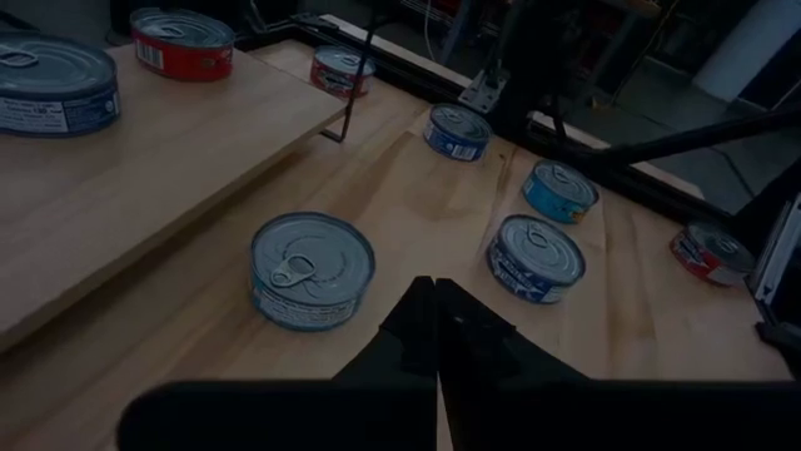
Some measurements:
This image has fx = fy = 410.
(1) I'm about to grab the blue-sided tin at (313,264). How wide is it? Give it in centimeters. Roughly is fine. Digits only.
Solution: 8
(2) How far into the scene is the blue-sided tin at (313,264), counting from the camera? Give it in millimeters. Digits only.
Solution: 274
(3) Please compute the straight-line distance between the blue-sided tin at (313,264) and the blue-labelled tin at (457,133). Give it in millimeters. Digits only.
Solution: 292
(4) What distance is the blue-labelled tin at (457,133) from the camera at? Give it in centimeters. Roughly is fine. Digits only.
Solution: 50
